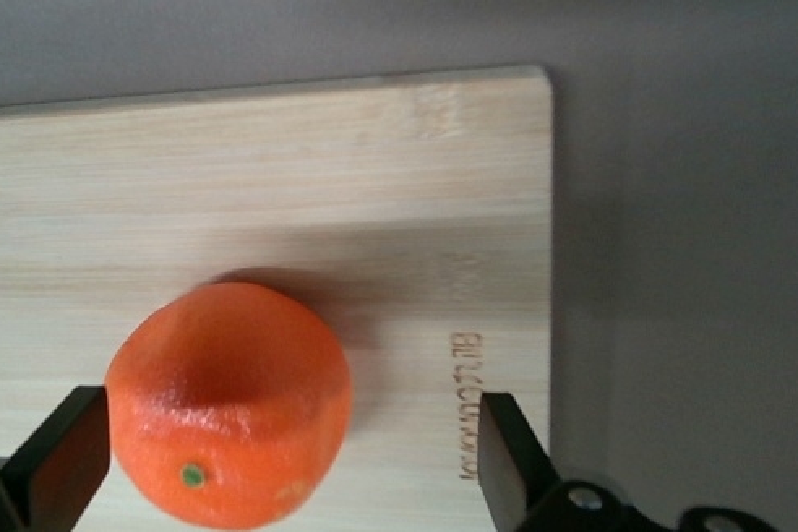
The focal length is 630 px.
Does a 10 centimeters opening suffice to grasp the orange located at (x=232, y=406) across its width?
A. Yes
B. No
A

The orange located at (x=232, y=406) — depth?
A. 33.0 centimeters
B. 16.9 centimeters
B

